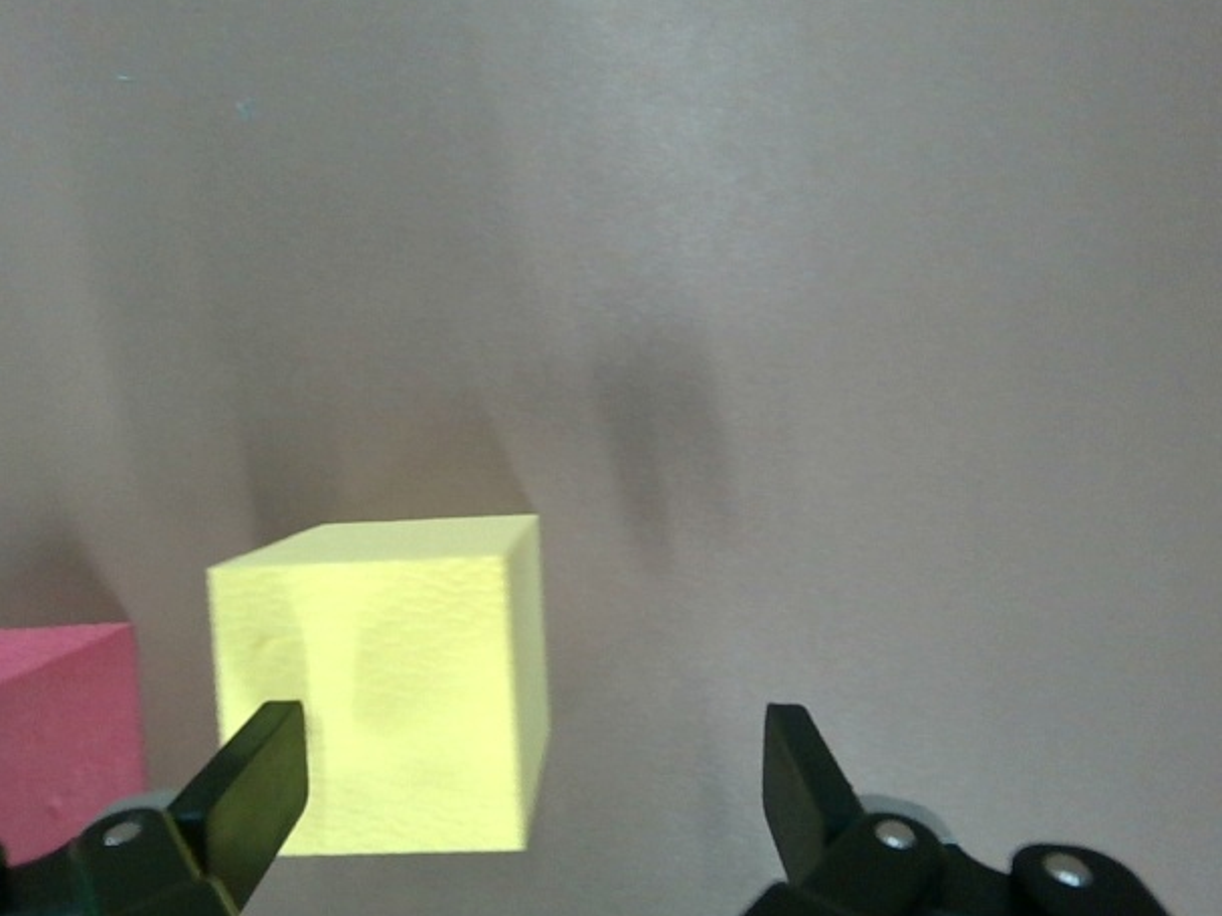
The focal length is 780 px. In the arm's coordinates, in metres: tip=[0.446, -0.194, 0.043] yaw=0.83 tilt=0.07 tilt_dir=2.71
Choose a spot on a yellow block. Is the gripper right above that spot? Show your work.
Yellow block: at (401, 627)
Where the gripper would land: (535, 754)
Error right in the picture ≈ -0.026 m
Error up in the picture ≈ 0.029 m
Picture right, in the arm's axes = (cos(yaw), sin(yaw)) = (cos(0.83), sin(0.83)) = (0.675, 0.738)
Picture up, in the arm's axes = (-sin(yaw), cos(yaw)) = (-0.738, 0.675)
Move = error right × picture right + error up × picture up = -0.026 × (0.675, 0.738) + 0.029 × (-0.738, 0.675) = (-0.039, 0.000) m
Target = tip + move = (0.446, -0.194) + (-0.039, 0.000) = (0.407, -0.194) m
Distance to move = √((-0.039)² + 0.000²) = 0.039 m
Lined up (within 0.02 m)? 0.039 ≥ 0.02, so no
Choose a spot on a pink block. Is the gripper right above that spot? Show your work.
Pink block: at (39, 737)
Where the gripper would land: (535, 754)
Error right in the picture ≈ -0.117 m
Error up in the picture ≈ -0.001 m
Picture right, in the arm's axes = (cos(yaw), sin(yaw)) = (cos(0.83), sin(0.83)) = (0.675, 0.738)
Picture up, in the arm's axes = (-sin(yaw), cos(yaw)) = (-0.738, 0.675)
Move = error right × picture right + error up × picture up = -0.117 × (0.675, 0.738) + (-0.001) × (-0.738, 0.675) = (-0.078, -0.087) m
Target = tip + move = (0.446, -0.194) + (-0.078, -0.087) = (0.368, -0.281) m
Distance to move = √((-0.078)² + (-0.087)²) = 0.117 m
Lined up (within 0.02 m)? 0.117 ≥ 0.02, so no
